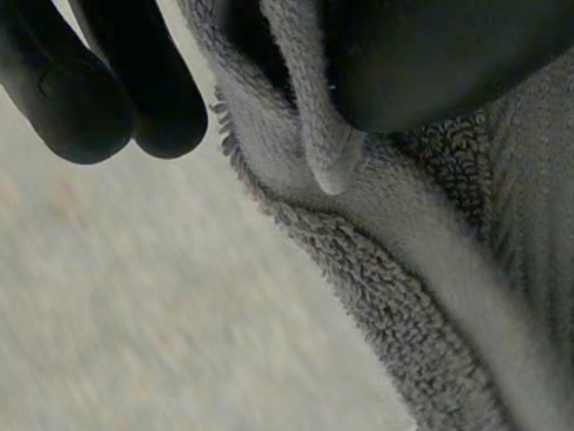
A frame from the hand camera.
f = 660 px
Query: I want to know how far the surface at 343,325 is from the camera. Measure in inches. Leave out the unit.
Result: 29
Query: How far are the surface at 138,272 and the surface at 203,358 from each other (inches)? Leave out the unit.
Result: 4
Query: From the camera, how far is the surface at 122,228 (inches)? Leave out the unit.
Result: 27
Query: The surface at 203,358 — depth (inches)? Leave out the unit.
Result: 27
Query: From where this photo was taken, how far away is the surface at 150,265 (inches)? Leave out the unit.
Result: 27
